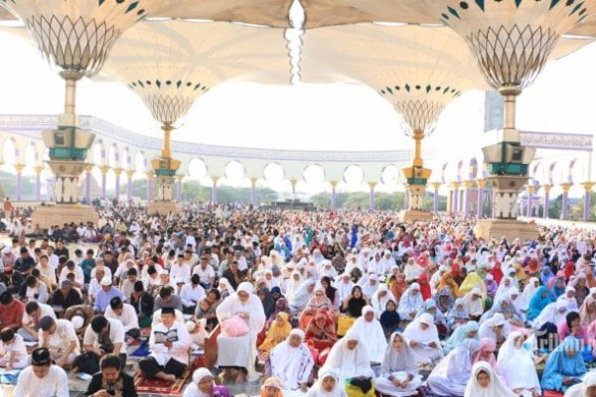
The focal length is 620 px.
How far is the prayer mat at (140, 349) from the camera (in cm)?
493.8
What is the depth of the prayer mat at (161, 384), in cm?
407.0
